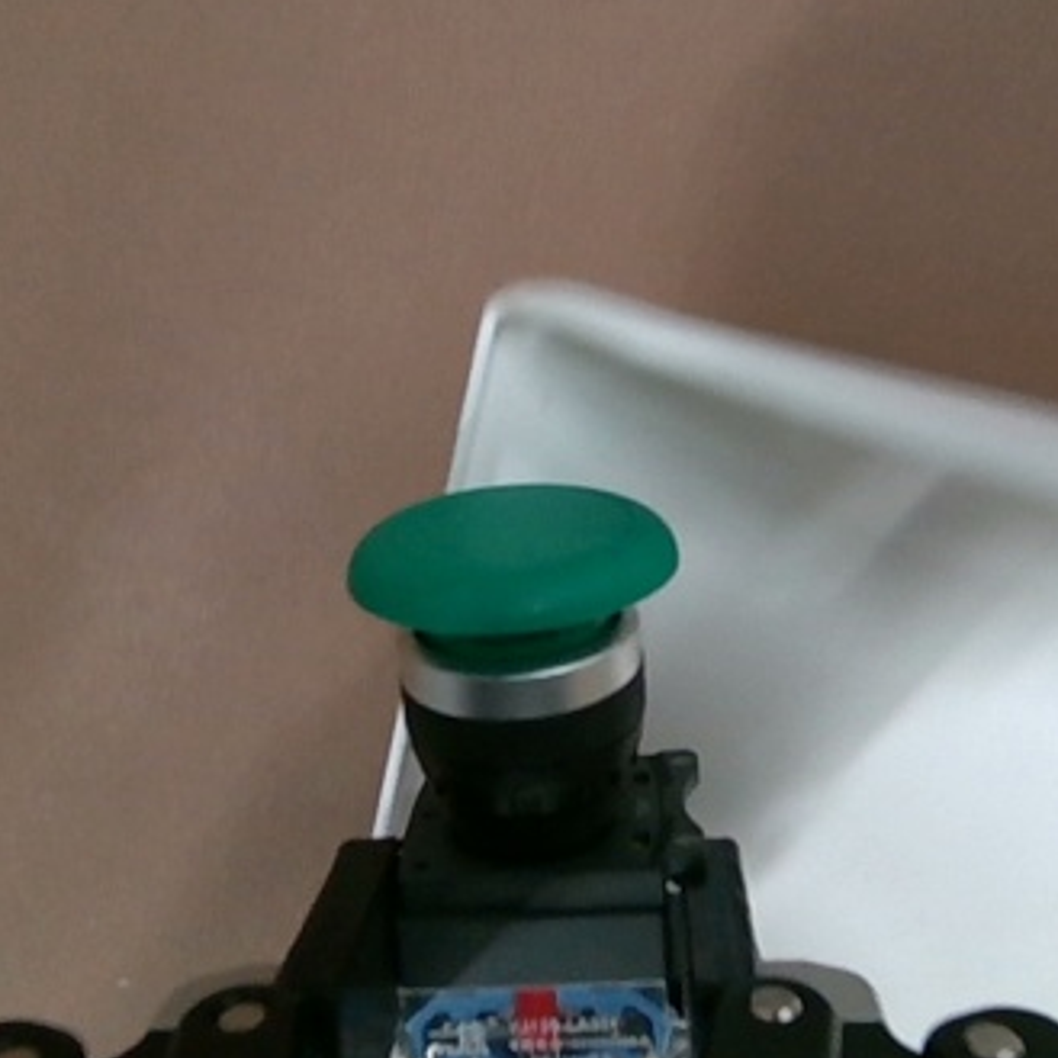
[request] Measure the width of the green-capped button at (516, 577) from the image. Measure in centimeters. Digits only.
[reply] 3.6
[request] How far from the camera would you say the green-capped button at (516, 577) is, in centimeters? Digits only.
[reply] 13.6
